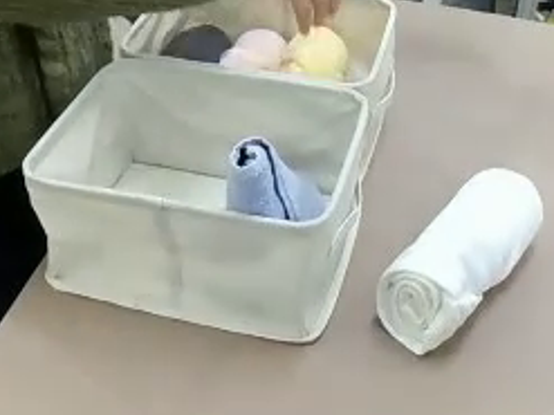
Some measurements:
To get the white roll more centred, should the arm rotate the camera a bit left?
no
With the camera held level facing south, which way from centre lies the white roll, east or west?
west
